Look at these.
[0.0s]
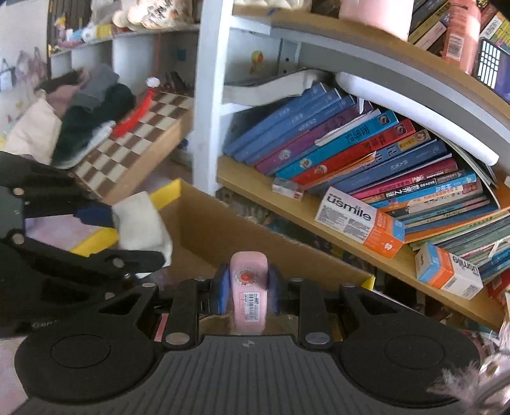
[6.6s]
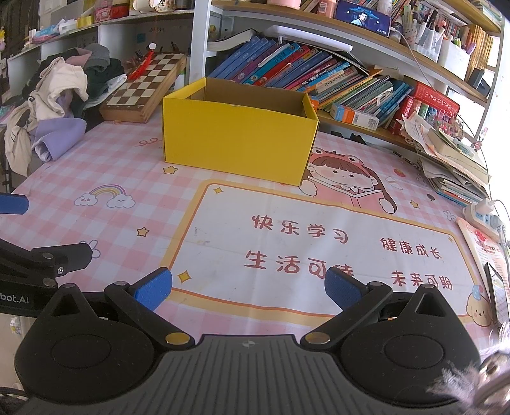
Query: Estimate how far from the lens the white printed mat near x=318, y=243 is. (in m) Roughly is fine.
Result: 0.30
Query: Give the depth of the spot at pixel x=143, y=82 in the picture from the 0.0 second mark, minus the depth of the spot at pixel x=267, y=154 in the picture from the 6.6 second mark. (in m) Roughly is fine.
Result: 0.25
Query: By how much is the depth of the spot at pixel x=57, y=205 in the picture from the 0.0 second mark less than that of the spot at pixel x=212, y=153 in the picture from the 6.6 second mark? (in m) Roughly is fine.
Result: 0.24
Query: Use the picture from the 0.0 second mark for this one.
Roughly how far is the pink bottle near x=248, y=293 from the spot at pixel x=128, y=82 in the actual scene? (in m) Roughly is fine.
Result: 0.70
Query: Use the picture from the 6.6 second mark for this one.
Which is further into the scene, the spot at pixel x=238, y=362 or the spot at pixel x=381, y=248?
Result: spot at pixel x=381, y=248
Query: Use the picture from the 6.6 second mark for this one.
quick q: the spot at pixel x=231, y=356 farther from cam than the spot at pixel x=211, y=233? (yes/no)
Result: No
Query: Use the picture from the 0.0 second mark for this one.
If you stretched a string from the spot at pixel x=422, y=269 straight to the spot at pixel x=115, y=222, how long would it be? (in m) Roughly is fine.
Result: 0.39
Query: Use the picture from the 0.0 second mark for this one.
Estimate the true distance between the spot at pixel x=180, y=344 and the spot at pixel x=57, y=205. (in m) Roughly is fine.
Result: 0.14
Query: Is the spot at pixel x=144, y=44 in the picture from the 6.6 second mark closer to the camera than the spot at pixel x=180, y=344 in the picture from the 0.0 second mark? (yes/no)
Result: No
